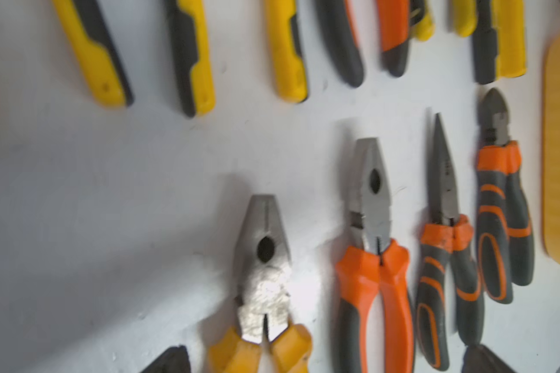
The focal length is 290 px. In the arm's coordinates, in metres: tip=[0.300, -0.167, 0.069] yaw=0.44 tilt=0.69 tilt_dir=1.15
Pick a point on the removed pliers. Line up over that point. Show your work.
Removed pliers: at (262, 252)
Going straight down, the gripper lands at: (262, 303)
Gap right in the image ≈ 0.002 m
Gap up in the image ≈ 0.020 m
Image right, in the arm's axes = (cos(yaw), sin(yaw)) = (cos(0.44), sin(0.44)) = (0.905, 0.426)
Image up, in the arm's axes = (-sin(yaw), cos(yaw)) = (-0.426, 0.905)
Move = gap right · image right + gap up · image up = 0.002 · (0.905, 0.426) + 0.020 · (-0.426, 0.905) = (-0.007, 0.019) m
Target = tip + move = (0.300, -0.167) + (-0.007, 0.019) = (0.293, -0.148) m
Length of the move = √((-0.007)² + 0.019²) = 0.02025 m
Already lined up (within 0.02 m)? 0.02025 ≥ 0.02, so no
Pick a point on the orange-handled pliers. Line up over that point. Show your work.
Orange-handled pliers: at (371, 268)
Going straight down, the gripper lands at: (262, 303)
Gap right in the image ≈ 0.061 m
Gap up in the image ≈ 0.005 m
Image right, in the arm's axes = (cos(yaw), sin(yaw)) = (cos(0.44), sin(0.44)) = (0.905, 0.426)
Image up, in the arm's axes = (-sin(yaw), cos(yaw)) = (-0.426, 0.905)
Move = gap right · image right + gap up · image up = 0.061 · (0.905, 0.426) + 0.005 · (-0.426, 0.905) = (0.053, 0.031) m
Target = tip + move = (0.300, -0.167) + (0.053, 0.031) = (0.353, -0.136) m
Length of the move = √(0.053² + 0.031²) = 0.061 m
Already lined up (within 0.02 m)? 0.061 ≥ 0.02, so no
